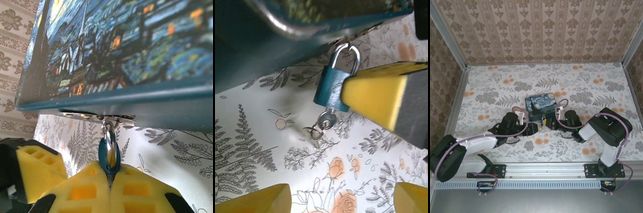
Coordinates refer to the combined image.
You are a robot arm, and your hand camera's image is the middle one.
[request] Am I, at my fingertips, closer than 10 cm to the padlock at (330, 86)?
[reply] yep
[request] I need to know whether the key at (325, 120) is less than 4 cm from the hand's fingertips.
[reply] nope
